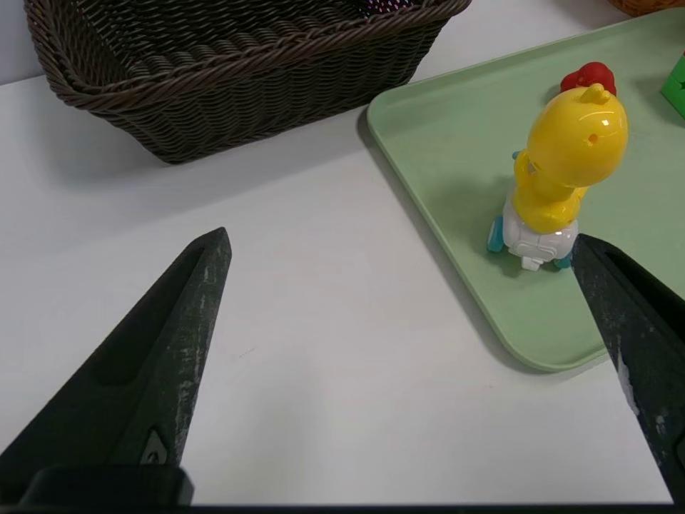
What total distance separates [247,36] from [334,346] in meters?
0.320

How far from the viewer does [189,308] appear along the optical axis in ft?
0.307

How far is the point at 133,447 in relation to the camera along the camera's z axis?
0.223ft

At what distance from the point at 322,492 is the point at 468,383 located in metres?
0.105

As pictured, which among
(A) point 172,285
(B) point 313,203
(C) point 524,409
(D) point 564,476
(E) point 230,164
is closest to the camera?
(A) point 172,285

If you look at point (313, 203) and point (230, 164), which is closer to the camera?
point (313, 203)

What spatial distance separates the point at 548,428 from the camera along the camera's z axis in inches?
10.21

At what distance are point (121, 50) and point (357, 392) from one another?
360 mm

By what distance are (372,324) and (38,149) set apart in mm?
317

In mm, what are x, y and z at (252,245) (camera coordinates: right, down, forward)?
(-64, -8, 334)

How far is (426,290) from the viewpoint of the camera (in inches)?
12.17

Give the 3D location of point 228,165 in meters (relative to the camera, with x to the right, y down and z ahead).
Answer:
(-0.091, -0.074, 0.375)

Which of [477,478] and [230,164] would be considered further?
[230,164]

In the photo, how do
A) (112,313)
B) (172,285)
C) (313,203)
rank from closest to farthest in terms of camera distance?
1. (172,285)
2. (112,313)
3. (313,203)

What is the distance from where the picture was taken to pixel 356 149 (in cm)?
37.9

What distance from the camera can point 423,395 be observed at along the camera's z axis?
273 mm

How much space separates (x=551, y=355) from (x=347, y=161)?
20.8cm

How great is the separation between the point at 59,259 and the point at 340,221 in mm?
202

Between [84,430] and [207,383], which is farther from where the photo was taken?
[207,383]

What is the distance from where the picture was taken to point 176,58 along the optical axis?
1.409 feet

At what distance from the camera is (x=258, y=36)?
0.447 m

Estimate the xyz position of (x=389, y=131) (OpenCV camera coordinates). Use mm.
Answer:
(40, -105, 384)

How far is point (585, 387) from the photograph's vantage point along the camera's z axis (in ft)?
0.887
